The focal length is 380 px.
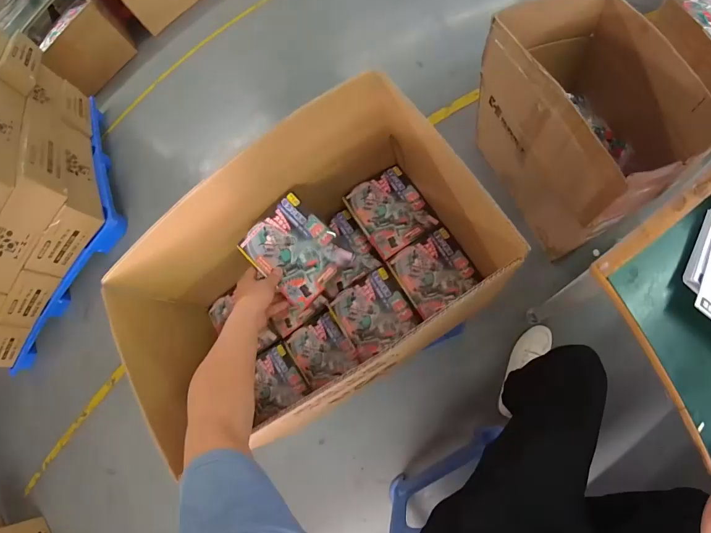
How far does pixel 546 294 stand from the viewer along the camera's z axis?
1.06m

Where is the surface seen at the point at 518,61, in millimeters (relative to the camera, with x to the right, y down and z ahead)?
(302, -421, 632)

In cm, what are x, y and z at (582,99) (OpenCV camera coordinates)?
(68.4, -55.2, 96.6)

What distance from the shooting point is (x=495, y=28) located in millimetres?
648

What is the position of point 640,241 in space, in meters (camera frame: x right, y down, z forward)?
(0.225, -0.025, 0.243)

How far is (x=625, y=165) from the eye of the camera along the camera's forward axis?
85.0 cm

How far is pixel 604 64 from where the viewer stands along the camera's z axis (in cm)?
83.1

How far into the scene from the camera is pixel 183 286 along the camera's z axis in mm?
688

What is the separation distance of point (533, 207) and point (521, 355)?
0.41 meters

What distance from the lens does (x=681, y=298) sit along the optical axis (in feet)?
0.85

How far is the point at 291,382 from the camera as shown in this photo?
2.697 feet

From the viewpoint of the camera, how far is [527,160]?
0.81 metres

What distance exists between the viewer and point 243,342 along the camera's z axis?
51.8 cm
